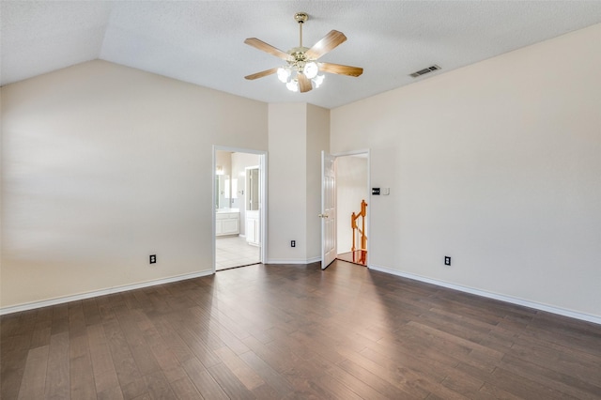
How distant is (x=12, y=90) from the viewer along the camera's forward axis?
3033 millimetres

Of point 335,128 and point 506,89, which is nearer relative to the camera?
point 506,89

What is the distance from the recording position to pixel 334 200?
18.6ft

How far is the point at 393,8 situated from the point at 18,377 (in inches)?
168

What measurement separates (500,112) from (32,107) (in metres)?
5.57

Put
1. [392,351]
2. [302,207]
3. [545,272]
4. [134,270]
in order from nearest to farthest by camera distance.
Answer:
1. [392,351]
2. [545,272]
3. [134,270]
4. [302,207]

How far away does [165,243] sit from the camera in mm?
4059

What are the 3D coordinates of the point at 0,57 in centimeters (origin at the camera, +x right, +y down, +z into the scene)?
(-280, -133, 254)

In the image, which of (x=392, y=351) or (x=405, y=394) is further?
(x=392, y=351)

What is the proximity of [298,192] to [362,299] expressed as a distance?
92.8 inches

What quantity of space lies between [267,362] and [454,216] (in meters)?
3.12

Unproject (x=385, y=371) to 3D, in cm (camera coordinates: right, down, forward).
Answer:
(64, 130, 206)

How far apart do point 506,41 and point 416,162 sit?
176cm

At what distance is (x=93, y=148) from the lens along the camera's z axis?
3471mm

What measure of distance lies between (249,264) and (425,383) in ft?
12.2

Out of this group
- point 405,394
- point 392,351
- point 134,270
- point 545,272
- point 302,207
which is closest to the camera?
point 405,394

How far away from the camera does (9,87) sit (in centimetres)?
303

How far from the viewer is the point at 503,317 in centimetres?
295

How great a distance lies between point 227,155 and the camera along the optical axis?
29.3ft

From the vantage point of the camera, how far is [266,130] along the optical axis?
17.0 ft

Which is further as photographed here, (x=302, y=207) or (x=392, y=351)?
(x=302, y=207)

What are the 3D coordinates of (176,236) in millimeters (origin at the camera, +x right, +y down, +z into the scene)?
(-1900, 552, 4156)

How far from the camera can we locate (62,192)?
3283 mm
